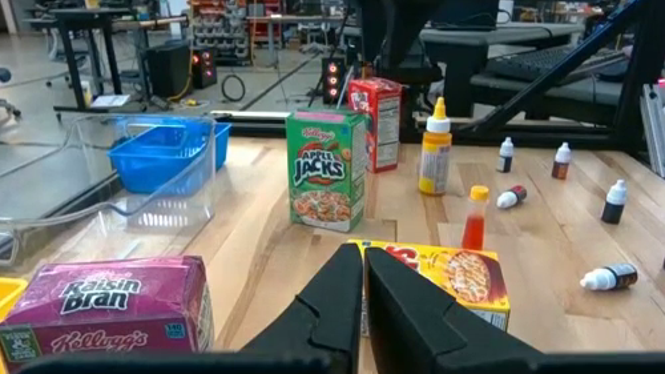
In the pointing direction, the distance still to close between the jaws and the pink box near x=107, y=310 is 5.1 cm.
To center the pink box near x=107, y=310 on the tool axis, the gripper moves 9.9 cm left and 5.2 cm down.
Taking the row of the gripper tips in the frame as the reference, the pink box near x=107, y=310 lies below it.
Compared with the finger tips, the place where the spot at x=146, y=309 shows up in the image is lower.
